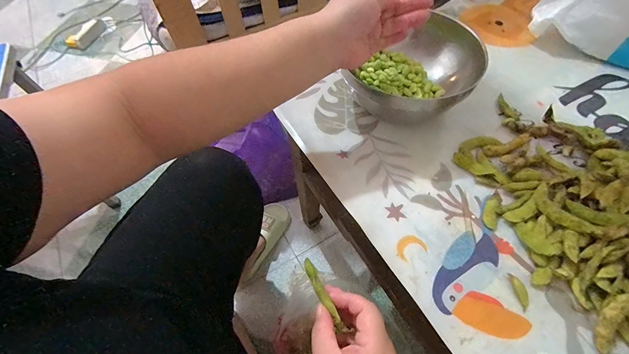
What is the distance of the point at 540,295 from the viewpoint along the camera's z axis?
0.279 m

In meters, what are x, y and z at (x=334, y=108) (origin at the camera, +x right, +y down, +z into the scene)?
(0.028, -0.097, 0.411)

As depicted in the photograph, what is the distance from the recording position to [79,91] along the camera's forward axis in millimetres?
232

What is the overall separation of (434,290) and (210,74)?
299 millimetres

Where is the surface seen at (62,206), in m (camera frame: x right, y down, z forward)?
(-0.203, 0.023, 0.231)

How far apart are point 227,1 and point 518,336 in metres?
1.017

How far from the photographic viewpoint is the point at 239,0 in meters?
0.884

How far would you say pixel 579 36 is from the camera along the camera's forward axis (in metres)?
0.435

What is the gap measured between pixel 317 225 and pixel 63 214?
669mm

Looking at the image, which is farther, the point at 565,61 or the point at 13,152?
the point at 565,61

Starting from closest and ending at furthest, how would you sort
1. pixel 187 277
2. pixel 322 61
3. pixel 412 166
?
pixel 322 61 < pixel 412 166 < pixel 187 277

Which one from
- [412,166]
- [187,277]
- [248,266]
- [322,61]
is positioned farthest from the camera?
[248,266]

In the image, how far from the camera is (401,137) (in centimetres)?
38.2

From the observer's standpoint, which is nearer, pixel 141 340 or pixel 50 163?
pixel 50 163

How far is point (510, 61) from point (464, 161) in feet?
0.735

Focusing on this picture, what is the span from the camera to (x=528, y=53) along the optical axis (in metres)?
0.460

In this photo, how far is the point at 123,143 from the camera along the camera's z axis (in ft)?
0.805

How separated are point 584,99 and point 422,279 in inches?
14.32

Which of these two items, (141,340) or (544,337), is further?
(141,340)

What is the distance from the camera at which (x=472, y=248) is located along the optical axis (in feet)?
0.992

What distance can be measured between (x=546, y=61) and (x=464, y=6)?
0.560 feet

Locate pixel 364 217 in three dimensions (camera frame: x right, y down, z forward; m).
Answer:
(0.056, 0.045, 0.323)

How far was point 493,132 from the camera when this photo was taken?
38.7 cm
